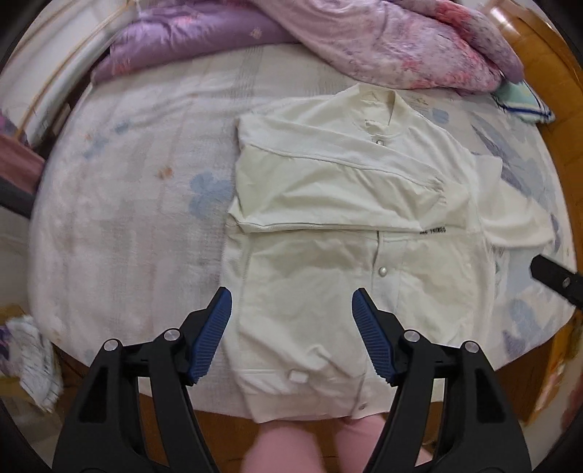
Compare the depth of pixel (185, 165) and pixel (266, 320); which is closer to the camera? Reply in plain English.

Of pixel (266, 320) and pixel (185, 165), the one nearer the lens is pixel (266, 320).

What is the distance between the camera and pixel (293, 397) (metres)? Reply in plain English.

Measured from the camera, pixel (293, 397) is 0.288 m away.

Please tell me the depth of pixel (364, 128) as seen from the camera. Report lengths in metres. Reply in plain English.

From the look of it, pixel (364, 128) is 0.403 m from the camera.

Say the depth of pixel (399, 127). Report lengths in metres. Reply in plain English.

The distance between the camera and pixel (399, 127) comes out to 0.406 m.

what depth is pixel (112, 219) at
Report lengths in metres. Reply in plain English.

From the lens, pixel (112, 219) is about 0.358 m away.

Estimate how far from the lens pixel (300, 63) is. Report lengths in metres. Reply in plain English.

From the look of it, pixel (300, 63) is 0.457 m from the camera.

